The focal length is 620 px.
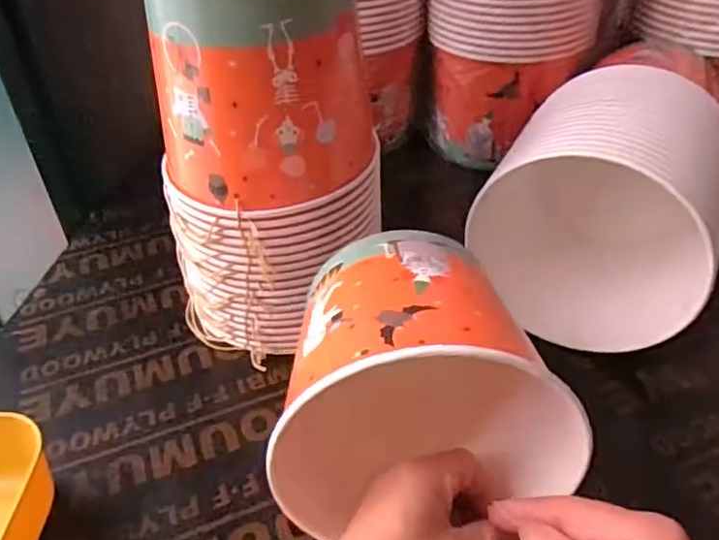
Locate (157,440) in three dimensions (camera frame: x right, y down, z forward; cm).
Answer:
(-14.5, 12.2, 43.8)

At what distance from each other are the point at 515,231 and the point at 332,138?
0.247 metres

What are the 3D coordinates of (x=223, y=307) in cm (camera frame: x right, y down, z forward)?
(-10.6, 2.9, 47.5)

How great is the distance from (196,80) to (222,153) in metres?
0.046

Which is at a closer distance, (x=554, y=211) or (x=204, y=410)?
(x=204, y=410)

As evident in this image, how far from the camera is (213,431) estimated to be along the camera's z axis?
0.444 metres

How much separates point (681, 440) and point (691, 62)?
347mm

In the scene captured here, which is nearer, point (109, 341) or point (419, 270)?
point (419, 270)

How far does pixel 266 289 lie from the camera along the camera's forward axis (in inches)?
17.51

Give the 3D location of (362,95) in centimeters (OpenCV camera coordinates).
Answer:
(0.2, -11.8, 42.1)

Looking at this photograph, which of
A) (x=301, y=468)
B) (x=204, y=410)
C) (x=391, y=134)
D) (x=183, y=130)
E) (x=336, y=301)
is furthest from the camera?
(x=391, y=134)

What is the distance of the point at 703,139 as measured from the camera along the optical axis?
47.9 centimetres

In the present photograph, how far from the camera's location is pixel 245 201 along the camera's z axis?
0.404 m

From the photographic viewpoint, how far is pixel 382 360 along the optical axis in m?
0.289

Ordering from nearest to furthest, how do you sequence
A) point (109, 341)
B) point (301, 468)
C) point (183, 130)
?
point (301, 468), point (183, 130), point (109, 341)

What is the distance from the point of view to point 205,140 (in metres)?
0.386

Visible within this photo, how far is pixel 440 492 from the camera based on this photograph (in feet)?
1.062

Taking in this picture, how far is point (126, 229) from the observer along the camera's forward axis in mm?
642

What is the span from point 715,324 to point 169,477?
43.2 centimetres

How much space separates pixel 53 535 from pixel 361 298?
250mm

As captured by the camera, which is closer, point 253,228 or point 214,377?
point 253,228

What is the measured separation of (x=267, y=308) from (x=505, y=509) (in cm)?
21.3

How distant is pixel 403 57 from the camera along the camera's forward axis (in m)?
0.674
